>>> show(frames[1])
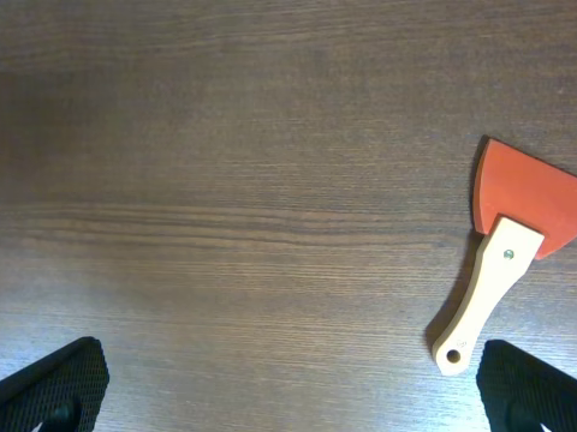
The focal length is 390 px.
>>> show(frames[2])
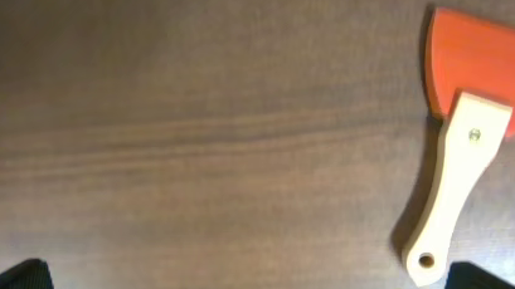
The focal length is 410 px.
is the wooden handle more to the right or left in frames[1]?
right
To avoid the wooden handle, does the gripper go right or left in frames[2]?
left
